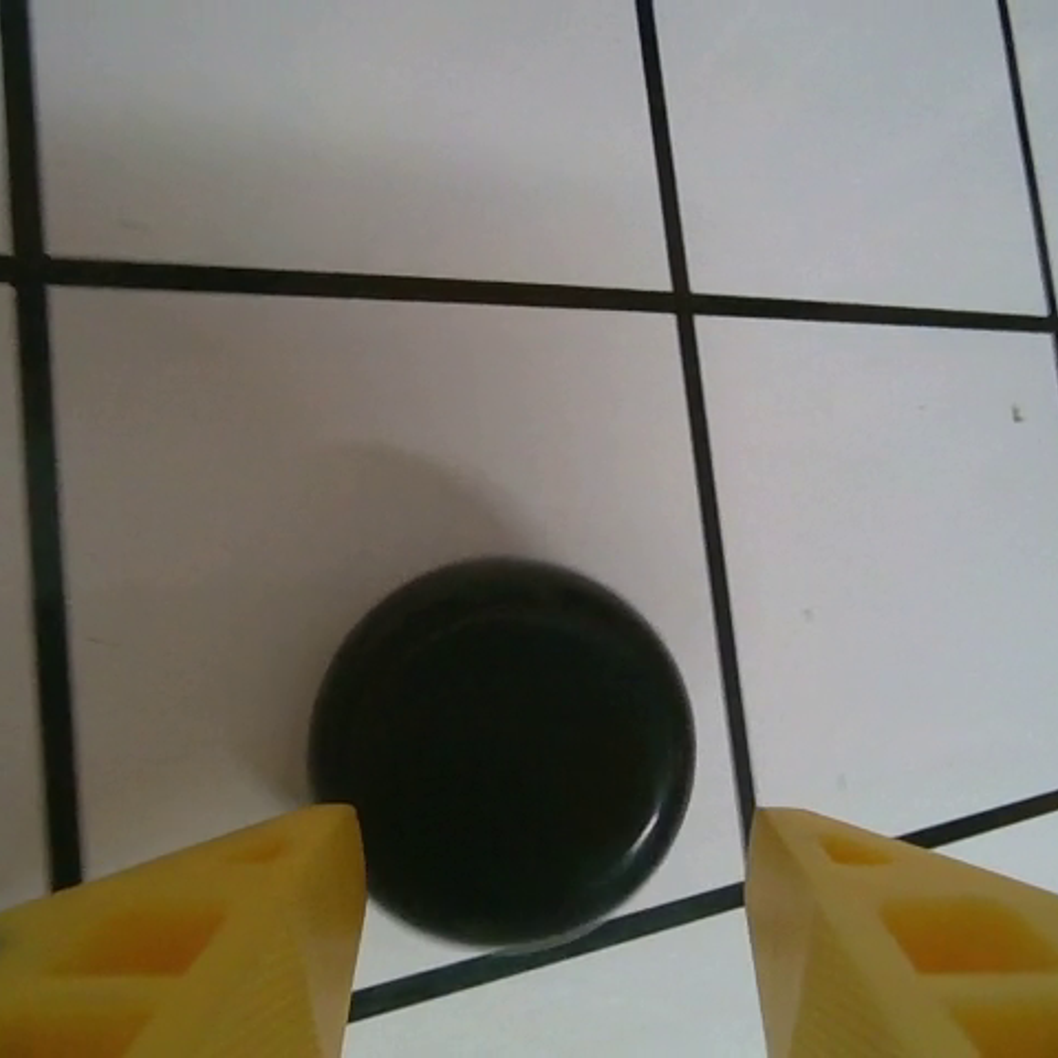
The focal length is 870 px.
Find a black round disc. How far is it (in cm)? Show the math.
Location: (501, 746)
Edge pixels: (408, 582), (603, 917)
Apparent size = √((603 − 408)² + (917 − 582)²) = 388 px
True size ≈ 4.7 cm
Depth = focal length × true size ÷ apparent size = 870 × 4.7 ÷ 388 = 10.5 cm
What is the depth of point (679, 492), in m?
0.147
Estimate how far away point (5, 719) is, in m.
0.104
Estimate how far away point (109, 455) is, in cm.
11.2
